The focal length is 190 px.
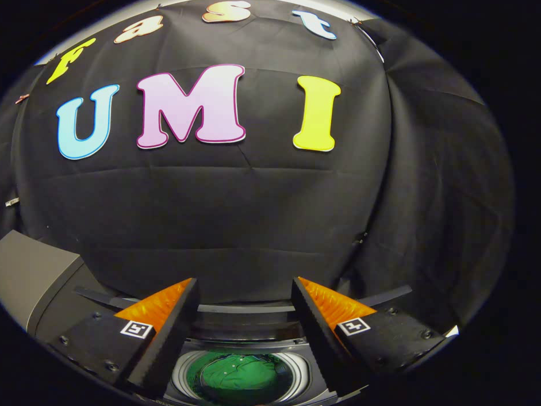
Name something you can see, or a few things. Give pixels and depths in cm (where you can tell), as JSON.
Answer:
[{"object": "black cloth wall", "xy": [219, 214], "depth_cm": 67.8}, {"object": "washing machine", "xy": [242, 330]}, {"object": "green garment", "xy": [238, 374]}, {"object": "grey slab", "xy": [29, 271]}]

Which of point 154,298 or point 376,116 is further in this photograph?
point 376,116

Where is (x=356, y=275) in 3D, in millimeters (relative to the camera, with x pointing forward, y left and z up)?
(885, -496, -455)

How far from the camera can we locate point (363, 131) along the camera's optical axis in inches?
25.22

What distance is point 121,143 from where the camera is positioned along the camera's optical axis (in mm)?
478

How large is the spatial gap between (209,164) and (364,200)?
2.220ft

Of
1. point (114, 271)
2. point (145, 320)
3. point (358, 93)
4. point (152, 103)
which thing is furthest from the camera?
point (114, 271)

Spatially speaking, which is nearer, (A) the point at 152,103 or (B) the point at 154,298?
(B) the point at 154,298

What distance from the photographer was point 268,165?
0.639 metres

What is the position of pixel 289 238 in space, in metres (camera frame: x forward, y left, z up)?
(0.775, -0.083, -0.172)

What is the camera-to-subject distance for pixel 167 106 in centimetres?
47.3

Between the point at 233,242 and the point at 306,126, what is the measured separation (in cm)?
58.8

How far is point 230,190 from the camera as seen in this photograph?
2.129ft

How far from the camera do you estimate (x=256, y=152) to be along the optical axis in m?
0.611

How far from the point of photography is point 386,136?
26.08 inches

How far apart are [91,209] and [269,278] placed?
3.097ft

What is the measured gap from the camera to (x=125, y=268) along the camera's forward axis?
2.226 feet

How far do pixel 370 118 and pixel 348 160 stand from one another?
0.842ft
